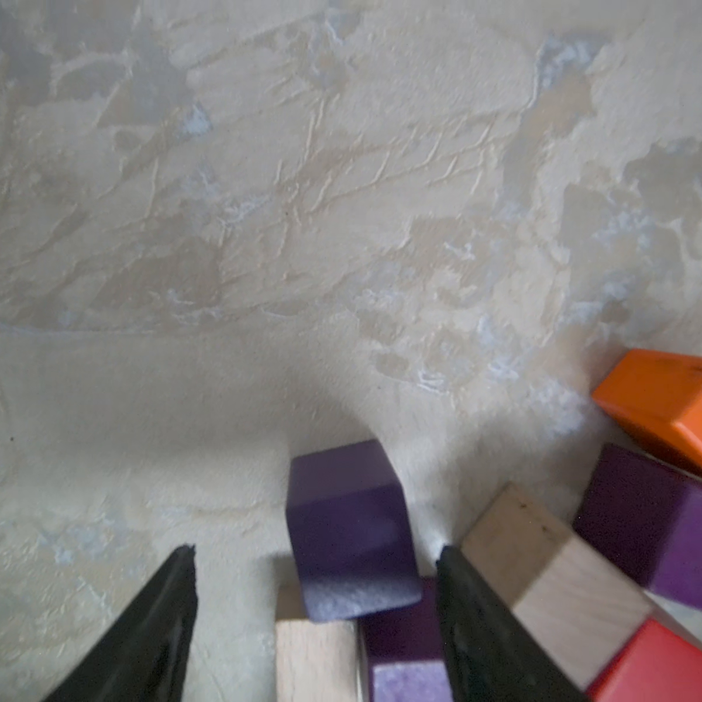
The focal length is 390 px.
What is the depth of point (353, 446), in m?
0.12
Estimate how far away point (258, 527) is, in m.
0.12
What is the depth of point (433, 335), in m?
0.12
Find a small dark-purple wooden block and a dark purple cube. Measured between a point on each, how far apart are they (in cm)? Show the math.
Small dark-purple wooden block: at (689, 539), depth ≈ 9.8 cm
Dark purple cube: at (404, 659), depth ≈ 9.9 cm
Gap across the image ≈ 7.7 cm
Depth gap = 9.9 − 9.8 = 0.1 cm
Distance = √(gap across the image² + depth gap²) = √(7.7² + 0.1²) = 7.7 cm
